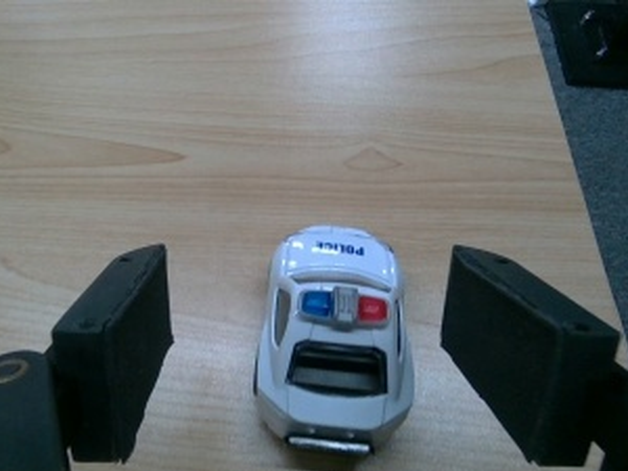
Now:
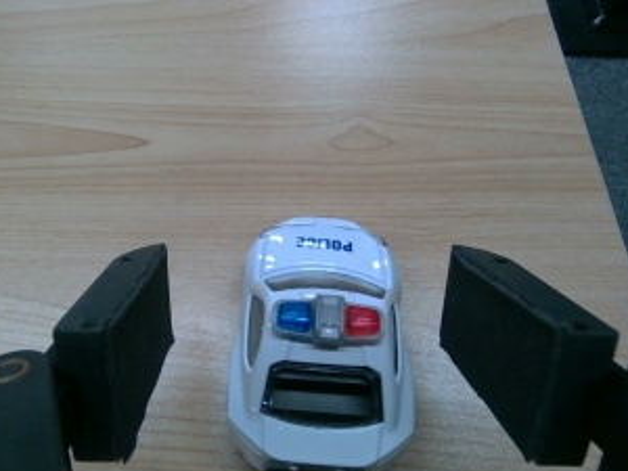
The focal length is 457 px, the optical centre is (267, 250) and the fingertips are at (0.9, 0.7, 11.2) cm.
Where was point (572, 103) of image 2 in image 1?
[559, 134]
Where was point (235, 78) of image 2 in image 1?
[261, 103]
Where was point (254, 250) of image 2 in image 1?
[279, 252]
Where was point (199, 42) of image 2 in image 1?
[230, 71]
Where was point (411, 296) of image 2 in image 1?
[412, 297]
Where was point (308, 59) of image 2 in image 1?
[326, 89]
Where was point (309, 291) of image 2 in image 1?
[328, 284]
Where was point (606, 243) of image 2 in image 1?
[585, 257]
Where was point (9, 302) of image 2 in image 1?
[62, 292]
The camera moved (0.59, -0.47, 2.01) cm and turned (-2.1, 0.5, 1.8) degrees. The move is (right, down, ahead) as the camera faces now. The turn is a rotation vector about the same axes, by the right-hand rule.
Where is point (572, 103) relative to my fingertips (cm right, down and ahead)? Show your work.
Same point in image 1: (559, 134)
Lens distortion: small
Corrected for the turn = (559, 134) rotated by (2.1, -0.5, -1.8) degrees = (552, 108)
Shift in x = 552 - 572 = -20 px
Pixels from centre = 552 - 267 = 285 px
Depth = (focal length * move right - pixels from centre * move ahead) / shift = (457 * 0.59 - 285 * 2.01) / (-20) = (269.63 - 572.85) / (-20) = -303.22 / (-20) = 15.2 cm
Right of the camera: about 10.3 cm
Down from the camera: about -4.9 cm
Offset = (right, down, depth) - fingertips = (10.3, -4.9, 15.2) - (0.9, 0.7, 11.2) = (9.4, -5.6, 4.0) cm
Between the fingers? no
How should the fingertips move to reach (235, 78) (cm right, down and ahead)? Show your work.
Same point in image 1: (261, 103)
Lens distortion: small
Corrected for the turn = (261, 103) rotated by (2.1, -0.5, -1.8) degrees = (252, 85)
Shift in x = 252 - 235 = 17 px
Pixels from centre = 252 - 267 = -15 px
Depth = (focal length * move right - pixels from centre * move ahead) / shift = (457 * 0.59 - (-15) * 2.01) / 17 = (269.63 - (-30.15)) / 17 = 299.78 / 17 = 17.6 cm
Right of the camera = (x - centre x) * depth / focal length = (235 - 267) * 17.6 / 457 = -1.2 cm
Down from the camera = (y - centre y) * depth / focal length = (78 - 250) * 17.6 / 457 = -6.6 cm
Offset = (right, down, depth) - fingertips = (-1.2, -6.6, 17.6) - (0.9, 0.7, 11.2) = (-2.1, -7.3, 6.4) cm
Between the fingers? no
